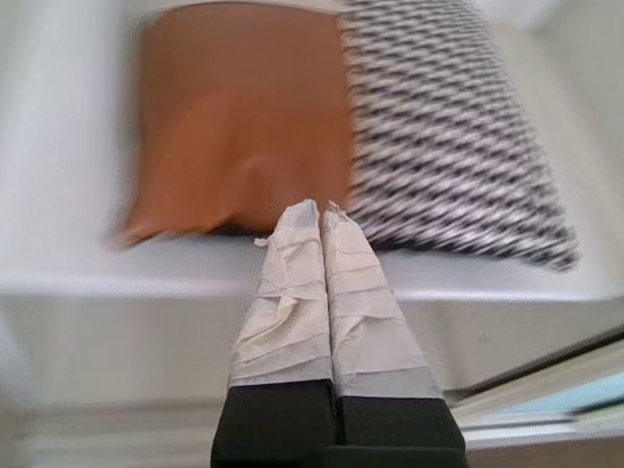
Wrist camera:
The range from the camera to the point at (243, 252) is 0.428 m.
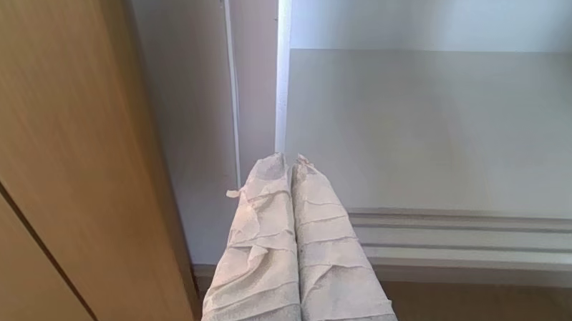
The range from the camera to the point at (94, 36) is 0.307 m.
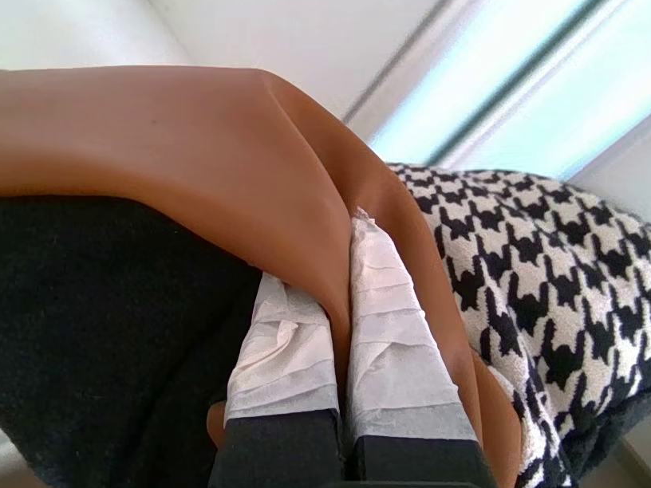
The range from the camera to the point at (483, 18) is 0.601 m.
